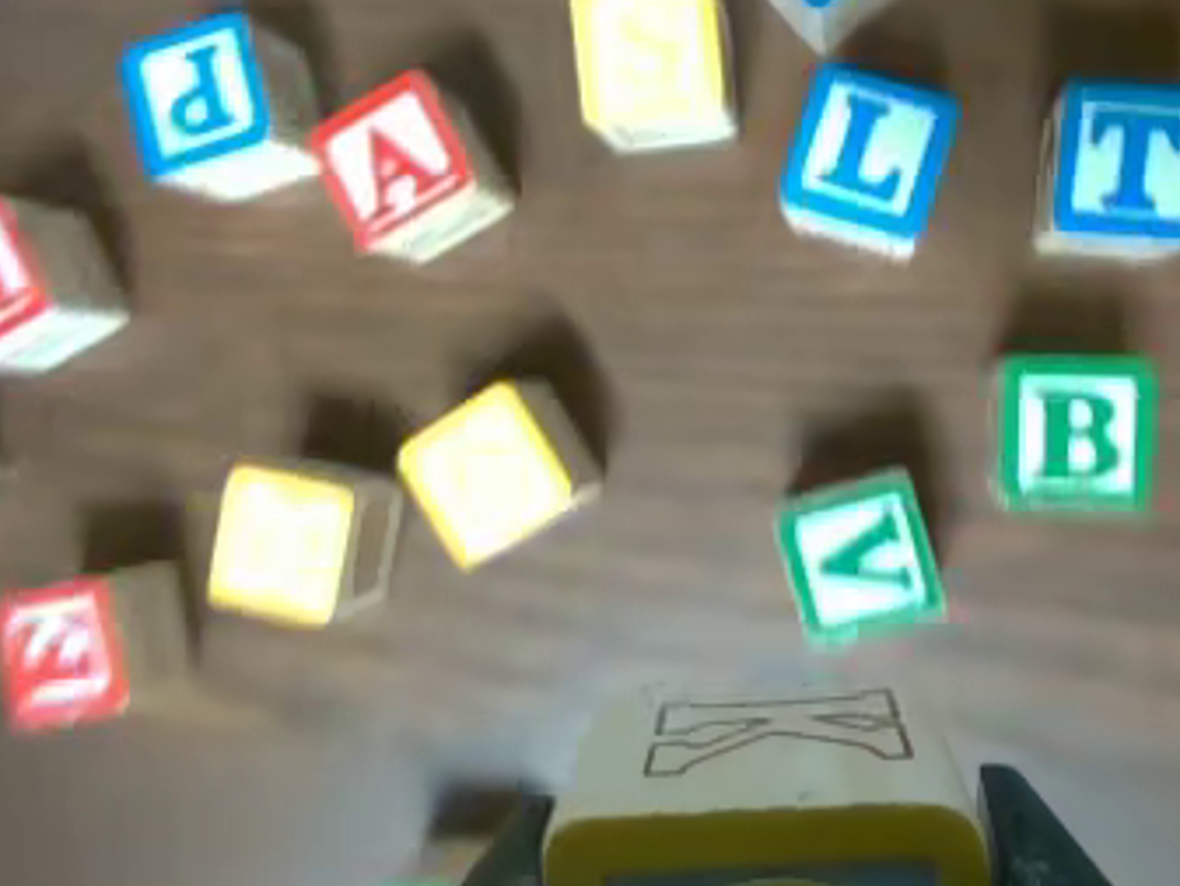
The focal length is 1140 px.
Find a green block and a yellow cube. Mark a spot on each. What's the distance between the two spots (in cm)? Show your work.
Green block: pixel (1076, 404), depth ≈ 23.0 cm
Yellow cube: pixel (649, 12), depth ≈ 23.7 cm
Offset across the image ≈ 12.0 cm
Depth offset = 23.7 - 23.0 = 0.7 cm
Distance = √(offset across the image² + depth offset²) = √(12.0² + 0.7²) = 12.0 cm
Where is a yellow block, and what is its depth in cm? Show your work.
Position in the image: (281, 516)
Edge pixels: (268, 619), (297, 475)
Apparent size = √((297 - 268)² + (619 - 475)²) = 147 px
Actual size ≈ 3.3 cm
Distance from the camera = focal length · actual size / apparent size = 1140 · 3.3 / 147 = 25.6 cm
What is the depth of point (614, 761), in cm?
8.9
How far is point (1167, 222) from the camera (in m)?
0.23
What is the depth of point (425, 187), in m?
0.24
